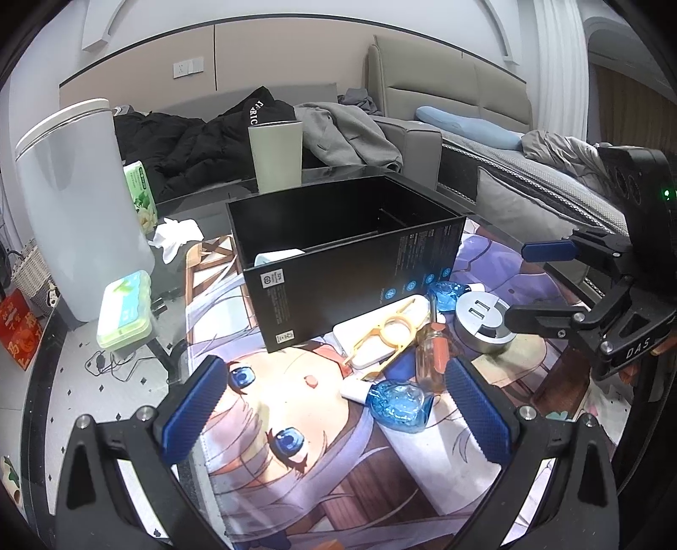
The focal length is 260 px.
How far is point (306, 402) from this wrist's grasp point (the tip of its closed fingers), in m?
0.049

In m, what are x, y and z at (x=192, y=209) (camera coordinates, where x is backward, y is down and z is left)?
(-0.410, -0.131, 0.263)

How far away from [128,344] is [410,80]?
5.691ft

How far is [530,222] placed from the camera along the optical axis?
54.1 centimetres

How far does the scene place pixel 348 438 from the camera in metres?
0.130

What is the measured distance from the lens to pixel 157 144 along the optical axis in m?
0.678

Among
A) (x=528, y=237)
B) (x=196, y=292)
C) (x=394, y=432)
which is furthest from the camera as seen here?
(x=528, y=237)

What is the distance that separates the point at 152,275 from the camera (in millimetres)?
256

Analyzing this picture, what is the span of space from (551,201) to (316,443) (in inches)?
35.92

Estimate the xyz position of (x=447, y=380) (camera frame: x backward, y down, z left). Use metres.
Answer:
(-0.105, 0.045, -0.051)

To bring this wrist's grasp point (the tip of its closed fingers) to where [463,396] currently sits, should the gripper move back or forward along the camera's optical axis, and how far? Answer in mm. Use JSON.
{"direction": "back", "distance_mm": 42}

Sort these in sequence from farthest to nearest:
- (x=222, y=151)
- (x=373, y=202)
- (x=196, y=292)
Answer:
(x=222, y=151) → (x=373, y=202) → (x=196, y=292)

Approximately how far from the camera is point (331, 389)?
0.157 metres

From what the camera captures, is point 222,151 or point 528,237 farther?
point 222,151

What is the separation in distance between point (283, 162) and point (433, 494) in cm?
41.1

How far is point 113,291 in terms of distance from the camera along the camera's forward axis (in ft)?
0.565

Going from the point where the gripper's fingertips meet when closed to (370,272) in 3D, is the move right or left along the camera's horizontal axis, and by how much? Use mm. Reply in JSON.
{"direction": "right", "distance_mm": 23}

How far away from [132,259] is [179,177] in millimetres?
574

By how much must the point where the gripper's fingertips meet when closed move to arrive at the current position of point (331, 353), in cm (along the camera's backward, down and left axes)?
(-4.9, 1.6, 0.3)

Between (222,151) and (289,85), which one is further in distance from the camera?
(289,85)

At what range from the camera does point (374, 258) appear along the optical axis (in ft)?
0.557

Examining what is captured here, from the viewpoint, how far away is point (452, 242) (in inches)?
7.87

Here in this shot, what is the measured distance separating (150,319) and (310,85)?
1.424m

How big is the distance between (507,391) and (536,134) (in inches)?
66.61

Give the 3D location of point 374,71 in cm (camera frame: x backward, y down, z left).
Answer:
(-113.6, -121.7, -21.8)

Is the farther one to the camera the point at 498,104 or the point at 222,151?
the point at 498,104

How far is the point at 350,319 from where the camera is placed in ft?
0.643
